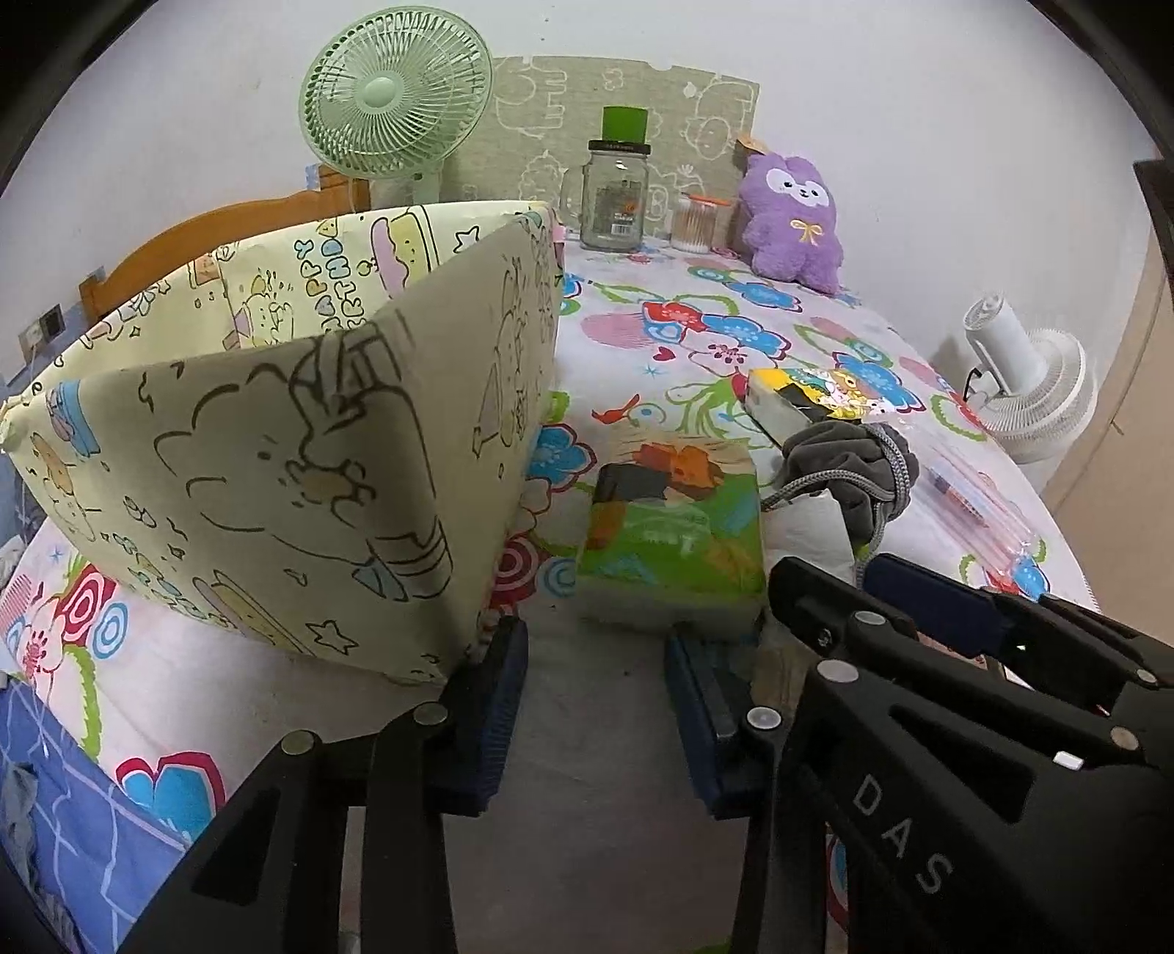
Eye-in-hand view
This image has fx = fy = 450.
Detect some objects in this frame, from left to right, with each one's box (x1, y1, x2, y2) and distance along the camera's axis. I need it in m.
cream cartoon storage box: [0, 202, 561, 681], 0.053 m
glass jar: [559, 140, 651, 252], 0.436 m
green tissue pack: [575, 429, 765, 640], 0.129 m
cotton swab container: [670, 193, 731, 253], 0.477 m
purple plush toy: [739, 153, 843, 294], 0.430 m

